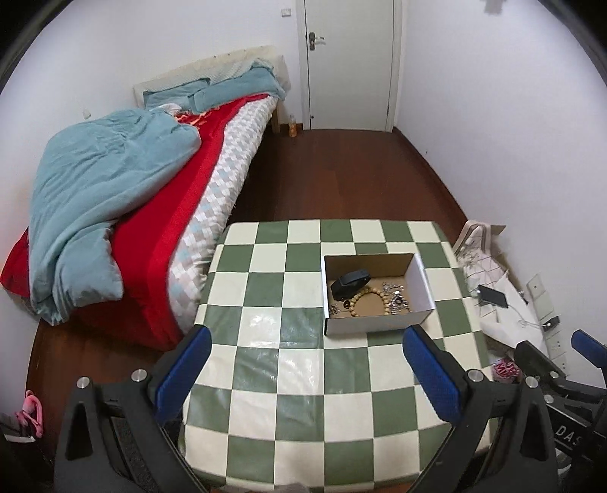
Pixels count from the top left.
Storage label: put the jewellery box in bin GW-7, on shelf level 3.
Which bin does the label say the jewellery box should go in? Bin GW-7
Find the depth of the bed at (x=151, y=212). Approx. 1.8 feet.
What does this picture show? It shows a gripper's view of a checked table with an open box of small items on it, in a bedroom.
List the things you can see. A bed, pillows, a blue cover, red bedding, a white door, a checked table, an open box with small items, a bag, wall sockets and gripper jaws.
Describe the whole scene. A bedroom with white walls and a dark wooden floor has a bed with blue and red bedding on the left and a closed white door at the back. In front is a table with a green and cream checked top, holding an open box of small items, including a beaded bracelet. Black and blue gripper jaws reach in from the bottom of the view.
